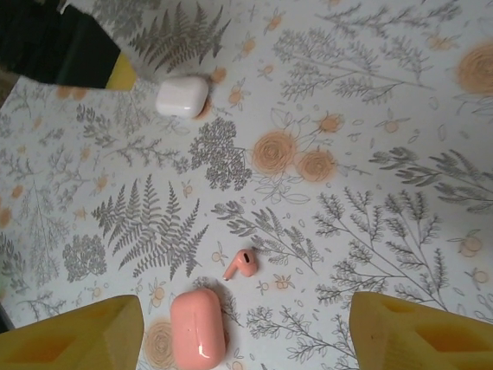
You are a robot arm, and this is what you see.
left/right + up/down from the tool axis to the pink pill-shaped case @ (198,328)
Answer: Left: 3.4 cm and down: 14.2 cm.
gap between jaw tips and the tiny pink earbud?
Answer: Roughly 17.7 cm.
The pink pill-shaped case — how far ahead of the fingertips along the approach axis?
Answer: Roughly 11.8 cm.
